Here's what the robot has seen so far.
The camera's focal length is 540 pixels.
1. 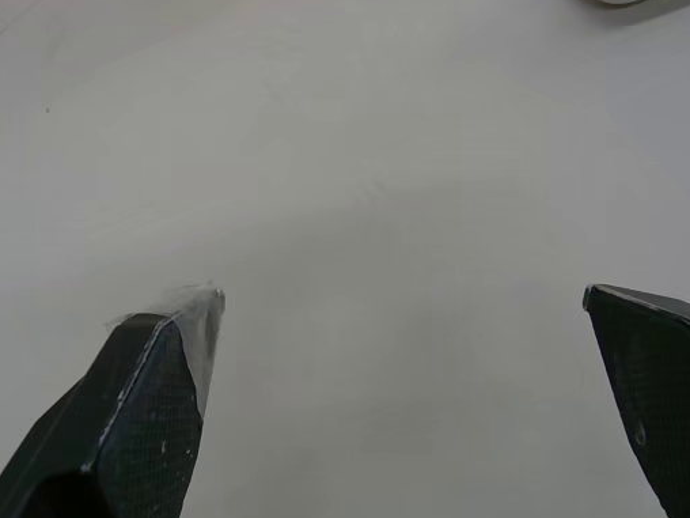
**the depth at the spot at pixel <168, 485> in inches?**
Around 2.8 inches.

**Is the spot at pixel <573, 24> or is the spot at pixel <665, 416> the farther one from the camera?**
The spot at pixel <573, 24>.

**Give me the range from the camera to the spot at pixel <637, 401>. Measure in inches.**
Around 3.3 inches.

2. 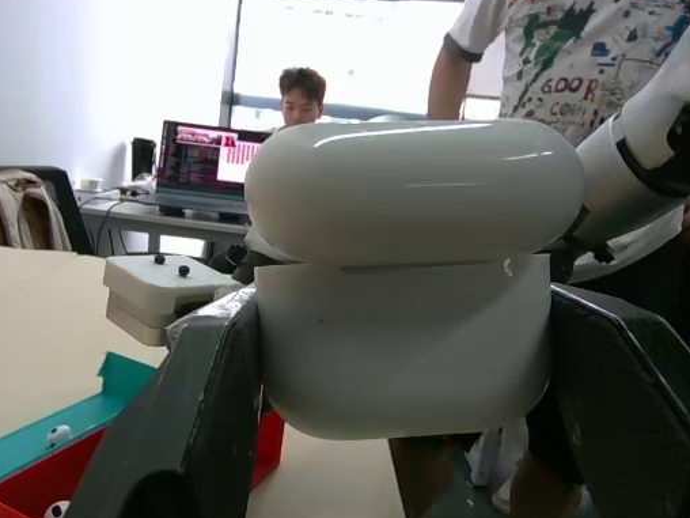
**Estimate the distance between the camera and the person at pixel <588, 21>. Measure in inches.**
Around 32.1 inches.

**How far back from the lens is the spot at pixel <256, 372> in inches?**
Around 3.5 inches.

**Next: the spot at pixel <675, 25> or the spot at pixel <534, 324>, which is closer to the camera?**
The spot at pixel <534, 324>.

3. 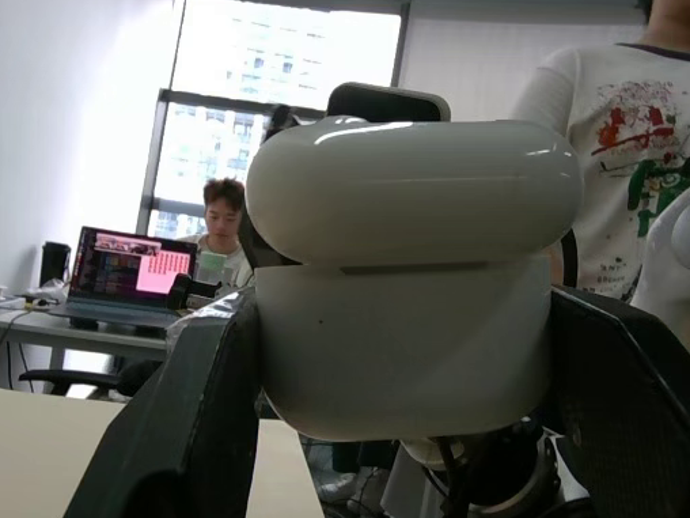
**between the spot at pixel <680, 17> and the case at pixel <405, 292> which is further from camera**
The spot at pixel <680, 17>.

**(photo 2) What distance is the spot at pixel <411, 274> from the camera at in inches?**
Around 3.5 inches.

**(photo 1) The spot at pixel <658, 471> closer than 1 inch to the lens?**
No.

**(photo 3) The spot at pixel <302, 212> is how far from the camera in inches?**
Around 3.2 inches.

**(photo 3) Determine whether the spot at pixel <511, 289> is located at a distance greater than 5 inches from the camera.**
No.

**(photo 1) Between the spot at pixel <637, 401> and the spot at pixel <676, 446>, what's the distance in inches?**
Around 0.4 inches.

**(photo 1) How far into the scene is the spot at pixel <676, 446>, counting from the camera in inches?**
Around 2.9 inches.

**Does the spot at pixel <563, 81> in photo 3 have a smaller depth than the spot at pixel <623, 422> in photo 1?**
No.

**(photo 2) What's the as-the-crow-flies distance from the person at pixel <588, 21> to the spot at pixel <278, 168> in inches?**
Around 35.4 inches.

